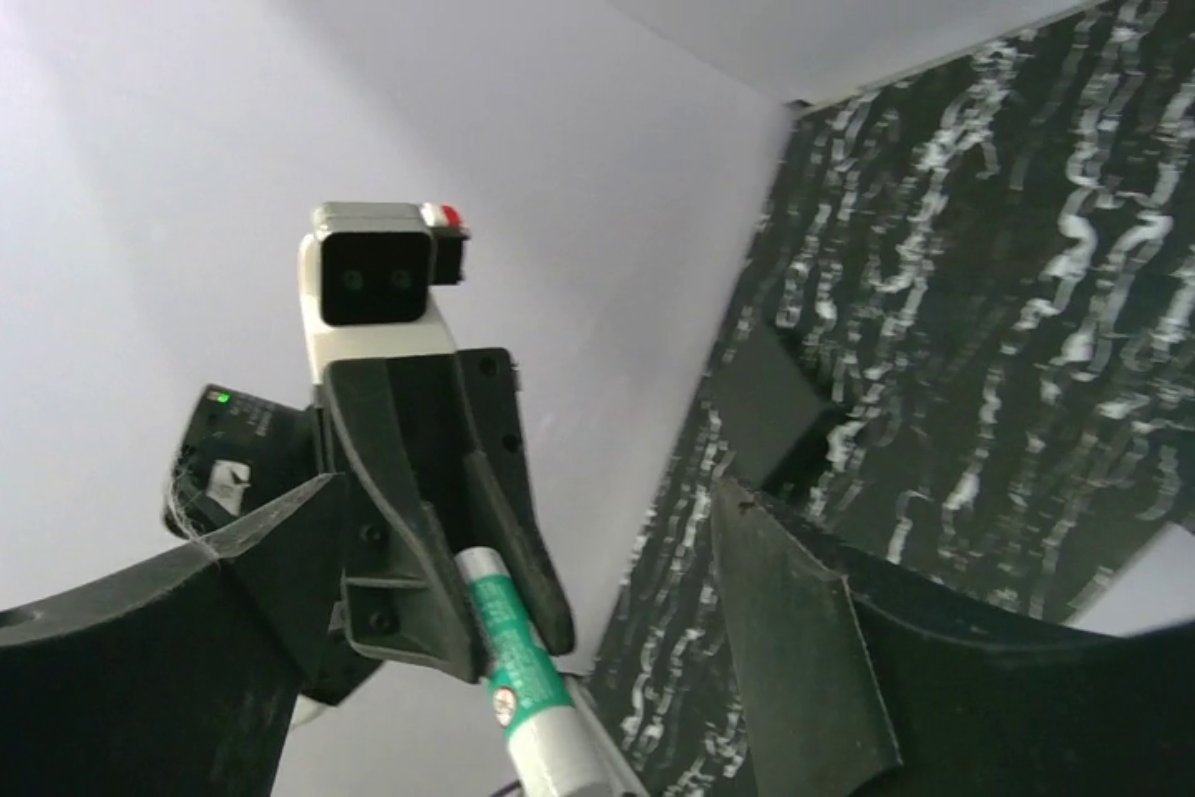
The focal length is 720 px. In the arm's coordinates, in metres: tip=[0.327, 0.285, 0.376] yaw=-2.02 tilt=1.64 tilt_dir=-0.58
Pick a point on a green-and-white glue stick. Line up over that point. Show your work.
Green-and-white glue stick: pixel (556, 762)
Going straight down, the gripper lands: right of the picture
Error right in the picture ≈ -0.051 m
Error up in the picture ≈ -0.030 m
Picture right, in the arm's axes = (cos(yaw), sin(yaw)) = (cos(-2.02), sin(-2.02)) = (-0.434, -0.901)
Picture up, in the arm's axes = (-sin(yaw), cos(yaw)) = (0.901, -0.434)
Move = error right × picture right + error up × picture up = -0.051 × (-0.434, -0.901) + (-0.030) × (0.901, -0.434) = (-0.005, 0.059) m
Target = tip + move = (0.327, 0.285) + (-0.005, 0.059) = (0.322, 0.344) m
Distance to move = √((-0.005)² + 0.059²) = 0.059 m
Lined up before moving (within 0.02 m)? 0.059 ≥ 0.02, so no
